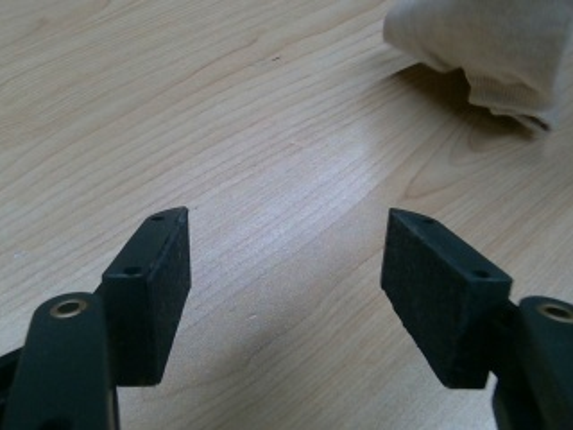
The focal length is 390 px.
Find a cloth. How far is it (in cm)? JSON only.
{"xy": [496, 38], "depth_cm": 16.2}
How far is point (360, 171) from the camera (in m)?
0.174
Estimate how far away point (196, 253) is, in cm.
15.3
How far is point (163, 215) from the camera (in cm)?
9.7
